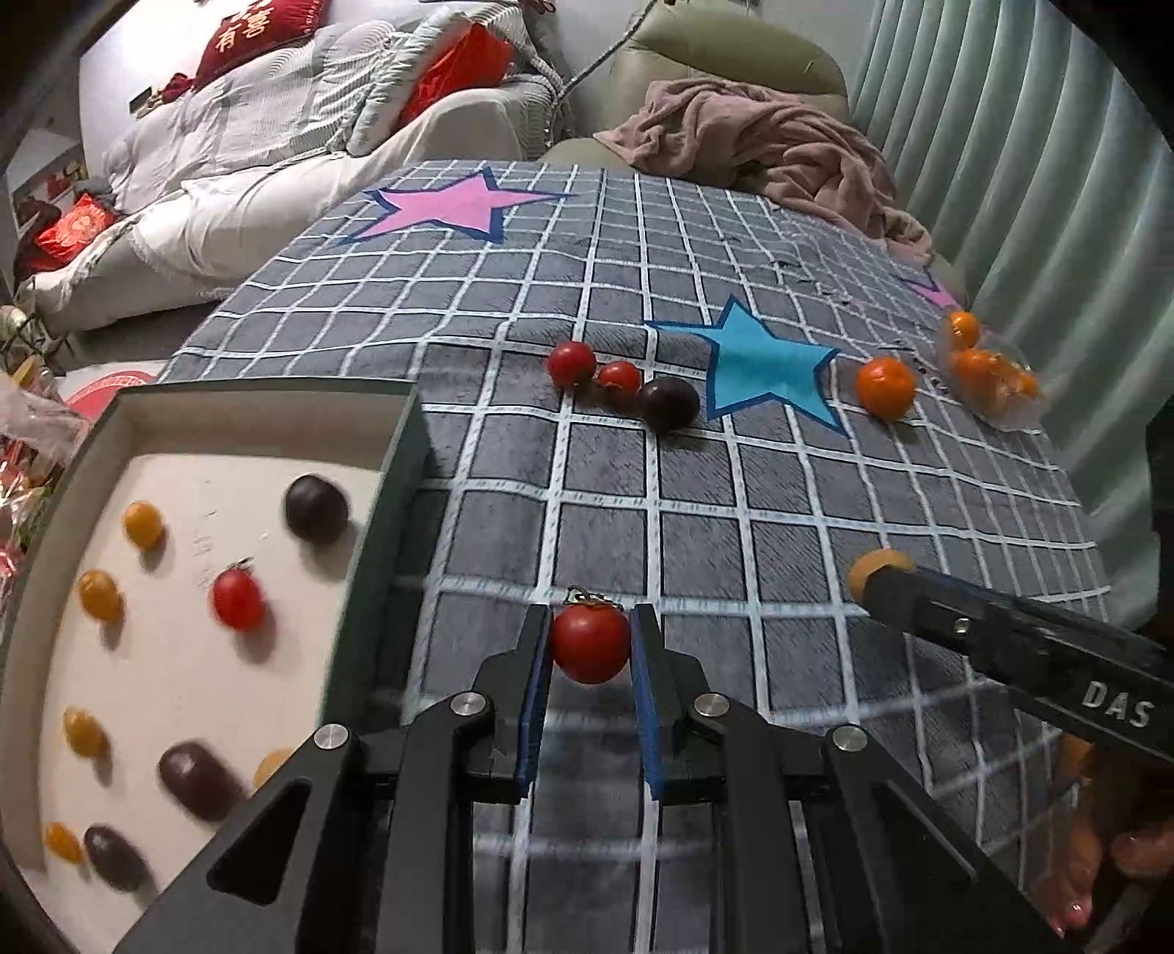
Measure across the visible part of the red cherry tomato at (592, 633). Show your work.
Real size ≈ 2.4 cm
Edge pixels: (578, 682), (604, 597)
Size in the image = √((604 - 578)² + (682 - 597)²) = 89 px
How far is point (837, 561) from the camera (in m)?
0.175
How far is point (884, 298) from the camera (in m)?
0.357
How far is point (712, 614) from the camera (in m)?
0.157
